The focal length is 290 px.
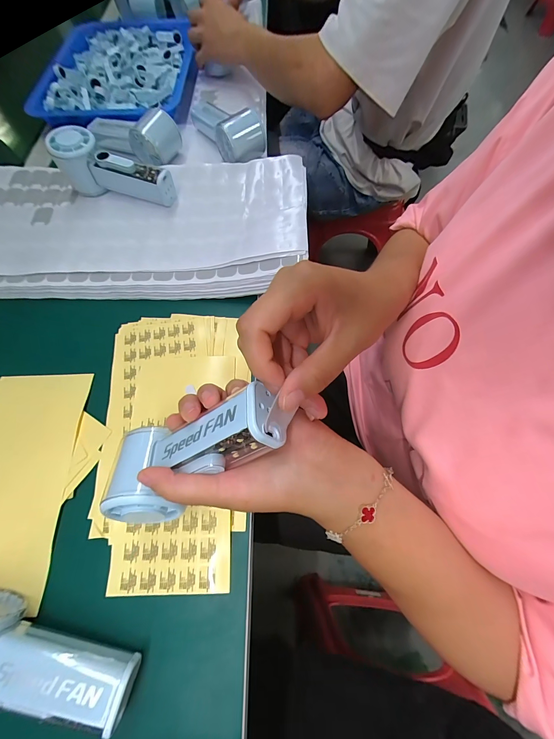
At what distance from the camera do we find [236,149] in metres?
0.42

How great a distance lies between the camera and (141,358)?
1.065 ft

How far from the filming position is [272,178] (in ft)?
1.30

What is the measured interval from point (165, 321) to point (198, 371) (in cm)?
8.1

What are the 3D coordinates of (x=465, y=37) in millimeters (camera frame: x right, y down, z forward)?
(262, -459, 399)

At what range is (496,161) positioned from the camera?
201 mm

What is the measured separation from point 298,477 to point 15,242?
47.7 cm

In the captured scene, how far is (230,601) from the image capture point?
241mm

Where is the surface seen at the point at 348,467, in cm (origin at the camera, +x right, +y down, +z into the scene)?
(4.4, 6.0, 17.8)

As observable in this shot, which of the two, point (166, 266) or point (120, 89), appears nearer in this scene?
point (166, 266)

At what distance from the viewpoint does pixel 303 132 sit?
72.5cm

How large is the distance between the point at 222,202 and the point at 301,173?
117 mm

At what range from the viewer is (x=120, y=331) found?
0.34 m

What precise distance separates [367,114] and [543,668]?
0.71m

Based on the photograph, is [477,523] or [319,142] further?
[319,142]

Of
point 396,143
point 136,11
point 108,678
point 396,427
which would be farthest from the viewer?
point 136,11

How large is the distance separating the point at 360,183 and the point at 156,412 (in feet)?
2.23

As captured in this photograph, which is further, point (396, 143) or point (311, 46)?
point (396, 143)

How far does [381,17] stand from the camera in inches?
12.52

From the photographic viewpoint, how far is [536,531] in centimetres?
15.8

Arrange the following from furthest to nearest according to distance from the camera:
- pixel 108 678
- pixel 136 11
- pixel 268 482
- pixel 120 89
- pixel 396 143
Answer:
1. pixel 136 11
2. pixel 396 143
3. pixel 120 89
4. pixel 108 678
5. pixel 268 482

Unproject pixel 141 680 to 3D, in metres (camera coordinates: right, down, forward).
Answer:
(-0.105, 0.240, 0.223)

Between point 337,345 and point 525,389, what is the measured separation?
0.397ft
